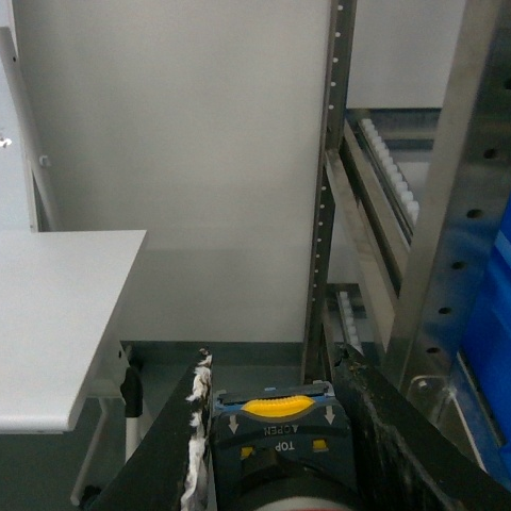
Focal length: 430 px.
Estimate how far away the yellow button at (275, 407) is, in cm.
8.3
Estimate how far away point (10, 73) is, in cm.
81.4
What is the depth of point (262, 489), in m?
0.07
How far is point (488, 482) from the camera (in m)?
0.06
